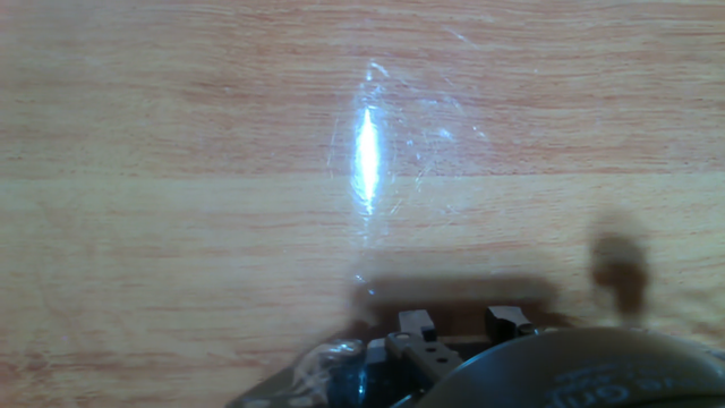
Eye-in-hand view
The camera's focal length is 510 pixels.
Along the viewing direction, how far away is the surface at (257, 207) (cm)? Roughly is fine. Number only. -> 25
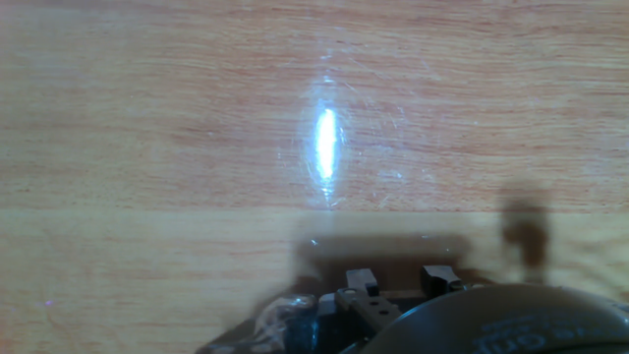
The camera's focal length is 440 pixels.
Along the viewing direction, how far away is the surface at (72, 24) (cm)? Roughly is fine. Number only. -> 25
